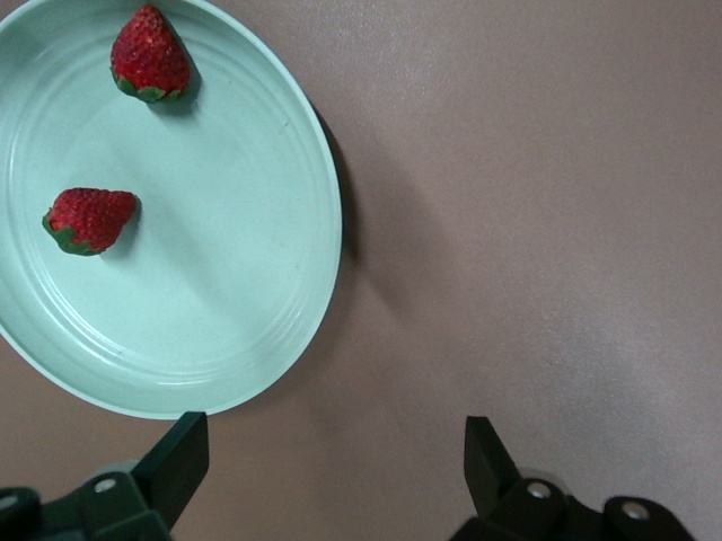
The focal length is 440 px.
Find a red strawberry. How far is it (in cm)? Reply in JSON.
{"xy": [86, 219], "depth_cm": 19.9}
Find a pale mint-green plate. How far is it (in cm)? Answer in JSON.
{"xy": [204, 303], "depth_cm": 22.6}
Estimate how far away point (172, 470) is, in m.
0.124
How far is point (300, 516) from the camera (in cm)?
25.4
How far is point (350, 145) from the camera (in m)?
0.203
